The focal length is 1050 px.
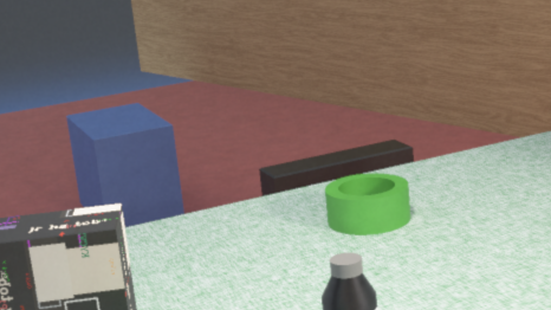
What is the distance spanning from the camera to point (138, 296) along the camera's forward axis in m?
1.23

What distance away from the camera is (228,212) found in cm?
148.7

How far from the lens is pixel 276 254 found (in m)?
1.31

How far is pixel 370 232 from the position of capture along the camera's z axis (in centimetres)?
134.2

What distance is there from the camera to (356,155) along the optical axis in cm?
246.7

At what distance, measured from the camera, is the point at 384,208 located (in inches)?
52.61

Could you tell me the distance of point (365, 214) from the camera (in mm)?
1336

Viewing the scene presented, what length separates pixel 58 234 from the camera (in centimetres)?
80.2
